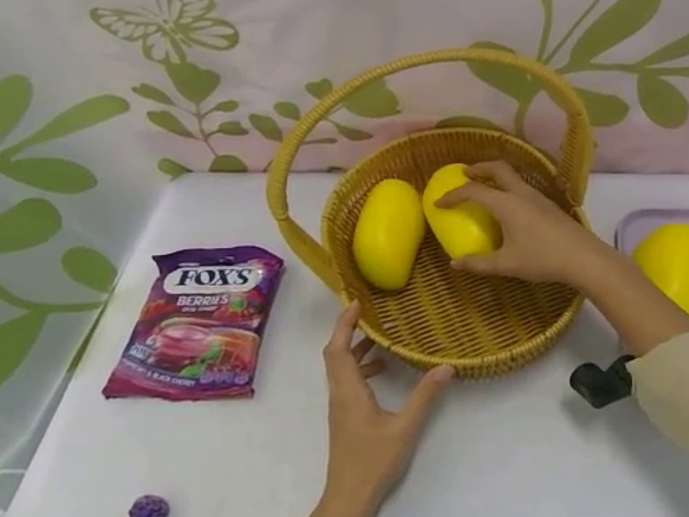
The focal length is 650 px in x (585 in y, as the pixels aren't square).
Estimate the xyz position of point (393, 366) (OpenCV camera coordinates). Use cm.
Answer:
(4.4, 10.6, 59.0)

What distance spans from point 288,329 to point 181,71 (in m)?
0.277

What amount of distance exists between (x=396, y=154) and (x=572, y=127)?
0.210 metres

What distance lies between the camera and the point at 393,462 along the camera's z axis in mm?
501

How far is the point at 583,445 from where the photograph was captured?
50.6 cm

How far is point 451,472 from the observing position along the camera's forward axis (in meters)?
0.515

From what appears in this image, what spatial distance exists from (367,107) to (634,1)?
0.873ft

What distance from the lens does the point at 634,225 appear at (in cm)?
59.2

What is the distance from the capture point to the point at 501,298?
58.5cm

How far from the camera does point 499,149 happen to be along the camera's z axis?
62.5cm

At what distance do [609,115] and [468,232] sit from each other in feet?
0.621

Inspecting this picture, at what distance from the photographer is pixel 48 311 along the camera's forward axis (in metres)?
0.666

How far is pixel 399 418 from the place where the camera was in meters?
0.498

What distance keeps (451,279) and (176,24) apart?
0.336 meters

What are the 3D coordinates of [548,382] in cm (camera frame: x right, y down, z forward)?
(17.3, 11.9, 54.3)

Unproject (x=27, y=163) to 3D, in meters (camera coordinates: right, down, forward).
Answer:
(-0.283, -0.099, 0.676)

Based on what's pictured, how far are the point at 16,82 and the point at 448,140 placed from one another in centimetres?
37.6

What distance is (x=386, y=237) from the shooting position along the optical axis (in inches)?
23.25
